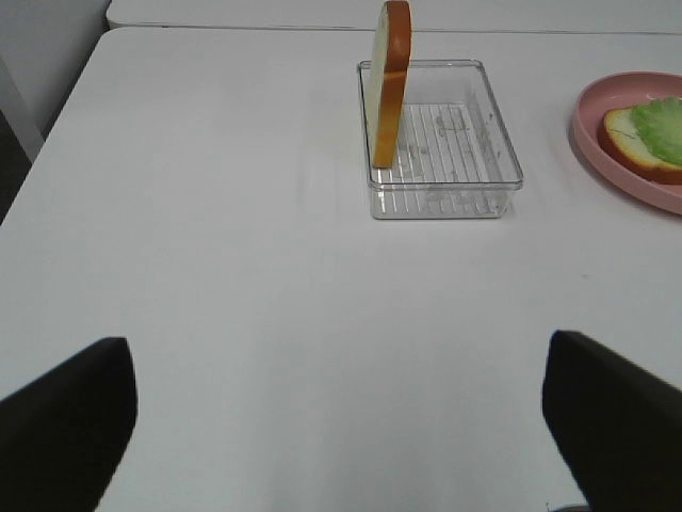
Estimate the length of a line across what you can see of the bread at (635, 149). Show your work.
True span ≈ 9.1 cm
Opposite edges: (605, 115), (665, 183)
Span in the image = √((665 − 605)² + (183 − 115)²) = 91 px
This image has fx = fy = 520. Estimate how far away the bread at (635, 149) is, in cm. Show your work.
Distance from the camera = focal length × true span ÷ span in the image = 520 × 9.1 ÷ 91 = 52.0 cm
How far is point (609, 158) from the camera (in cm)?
49.7
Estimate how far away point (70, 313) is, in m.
0.411
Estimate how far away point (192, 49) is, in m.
0.661
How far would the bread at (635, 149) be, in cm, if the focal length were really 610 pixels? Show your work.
Distance from the camera = focal length × true span ÷ span in the image = 610 × 9.1 ÷ 91 = 61.0 cm
